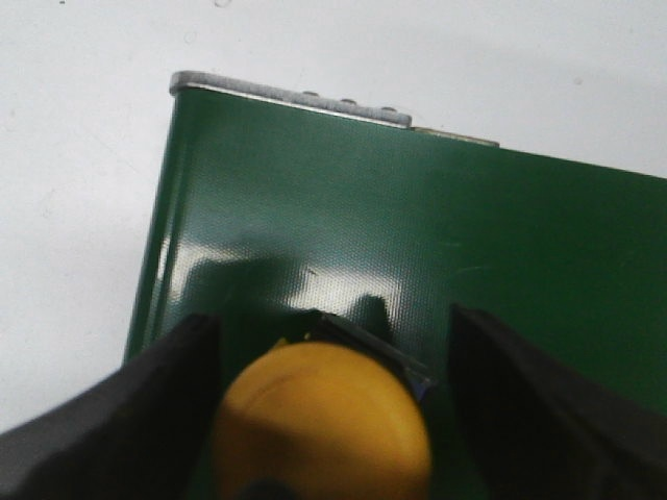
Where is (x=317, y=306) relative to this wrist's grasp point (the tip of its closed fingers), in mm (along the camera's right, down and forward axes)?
(-5, -8, 49)

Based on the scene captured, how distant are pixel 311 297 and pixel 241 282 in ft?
0.075

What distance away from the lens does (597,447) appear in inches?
2.44

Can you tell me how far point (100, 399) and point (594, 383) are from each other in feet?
0.247

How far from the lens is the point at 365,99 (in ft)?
0.816

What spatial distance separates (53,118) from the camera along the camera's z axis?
8.90 inches

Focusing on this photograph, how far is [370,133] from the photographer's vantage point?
0.566 feet

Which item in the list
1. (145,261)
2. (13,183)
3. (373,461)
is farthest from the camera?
(13,183)

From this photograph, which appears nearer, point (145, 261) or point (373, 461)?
point (373, 461)

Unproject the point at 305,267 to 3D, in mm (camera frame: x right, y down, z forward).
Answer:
(-9, 12, 166)

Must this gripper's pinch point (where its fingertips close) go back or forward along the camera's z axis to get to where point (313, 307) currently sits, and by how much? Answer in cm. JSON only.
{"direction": "forward", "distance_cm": 4.9}

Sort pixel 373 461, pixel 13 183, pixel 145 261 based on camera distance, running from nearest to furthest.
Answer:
pixel 373 461 < pixel 145 261 < pixel 13 183

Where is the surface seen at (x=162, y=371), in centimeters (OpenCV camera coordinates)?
(-2.8, 2.3, 8.5)

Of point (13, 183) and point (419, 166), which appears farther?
point (13, 183)

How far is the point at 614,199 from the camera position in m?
0.183

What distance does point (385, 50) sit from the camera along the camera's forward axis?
0.829 feet

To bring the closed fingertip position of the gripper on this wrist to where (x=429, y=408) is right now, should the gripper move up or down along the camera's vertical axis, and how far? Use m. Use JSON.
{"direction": "down", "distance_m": 0.025}

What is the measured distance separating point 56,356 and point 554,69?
27.0 cm

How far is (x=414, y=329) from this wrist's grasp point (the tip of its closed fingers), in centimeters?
5.9

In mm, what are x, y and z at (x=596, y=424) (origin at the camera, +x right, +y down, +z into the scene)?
(34, 25, 67)

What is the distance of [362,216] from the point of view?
17.0cm

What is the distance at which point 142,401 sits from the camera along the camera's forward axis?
3.00 inches

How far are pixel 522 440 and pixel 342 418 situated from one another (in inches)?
1.25

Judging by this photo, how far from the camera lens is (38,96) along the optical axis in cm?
22.6

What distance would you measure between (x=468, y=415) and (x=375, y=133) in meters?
0.096

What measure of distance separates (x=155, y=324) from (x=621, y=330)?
15.5 centimetres
